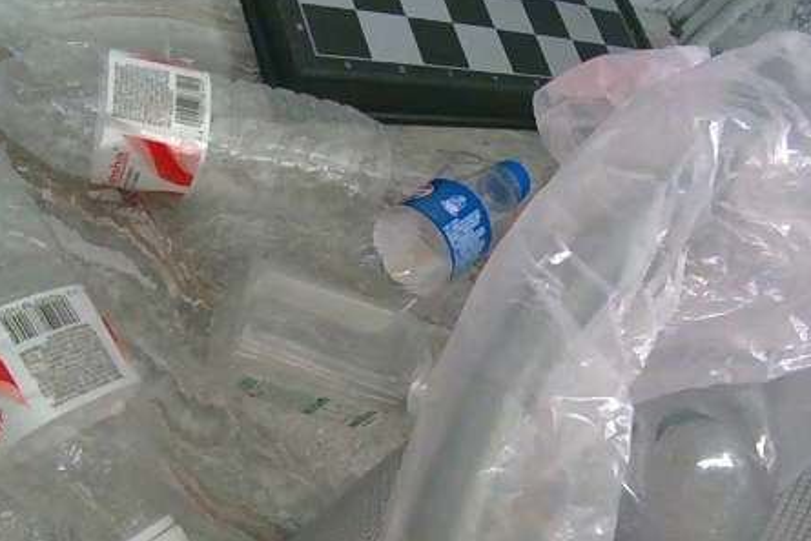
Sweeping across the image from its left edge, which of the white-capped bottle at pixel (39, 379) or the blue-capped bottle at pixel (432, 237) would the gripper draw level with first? The white-capped bottle.
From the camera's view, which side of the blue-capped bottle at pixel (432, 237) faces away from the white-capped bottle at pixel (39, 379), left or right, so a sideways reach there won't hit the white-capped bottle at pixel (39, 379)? Right.
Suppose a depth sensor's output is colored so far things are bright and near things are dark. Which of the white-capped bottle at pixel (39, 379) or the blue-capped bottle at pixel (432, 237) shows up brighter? The blue-capped bottle.
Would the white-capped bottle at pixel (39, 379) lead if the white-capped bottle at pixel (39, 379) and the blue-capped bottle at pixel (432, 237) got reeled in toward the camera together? Yes.
